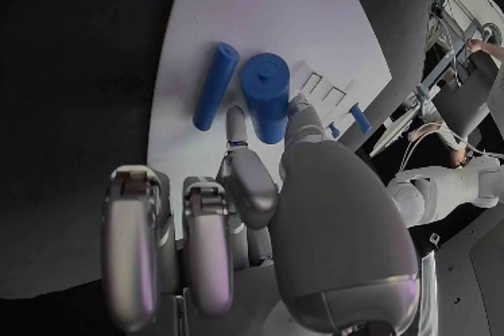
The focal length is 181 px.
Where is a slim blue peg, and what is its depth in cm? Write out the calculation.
Position in the image: (214, 84)
Edges: (199, 129), (230, 46)
Size in the image = √((230 - 199)² + (129 - 46)²) = 89 px
Actual size ≈ 5.1 cm
Distance from the camera = focal length · actual size / size in the image = 181 · 5.1 / 89 = 10.4 cm
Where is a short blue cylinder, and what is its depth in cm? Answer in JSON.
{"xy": [268, 96], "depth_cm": 11.0}
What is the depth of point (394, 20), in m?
0.180
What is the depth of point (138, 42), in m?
0.072
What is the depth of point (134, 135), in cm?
10.9
